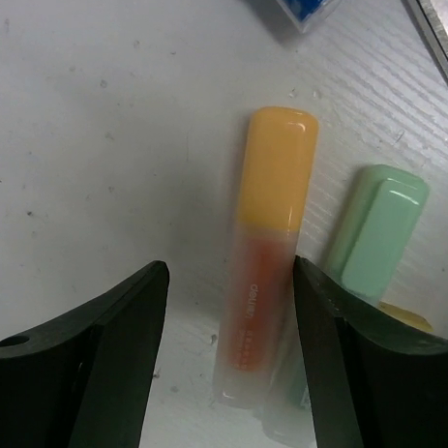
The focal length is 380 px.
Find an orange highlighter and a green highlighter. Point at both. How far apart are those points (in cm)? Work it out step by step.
Orange highlighter: pixel (266, 264), depth ≈ 13.9 cm
Green highlighter: pixel (373, 235), depth ≈ 14.0 cm
Difference across the image ≈ 4.0 cm
Depth difference = 14.0 - 13.9 = 0.1 cm
Distance = sqrt(difference across the image^2 + depth difference^2) = sqrt(4.0^2 + 0.1^2) = 4.0 cm
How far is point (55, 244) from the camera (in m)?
0.160
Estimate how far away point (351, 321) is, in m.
0.084
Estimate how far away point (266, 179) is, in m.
0.132
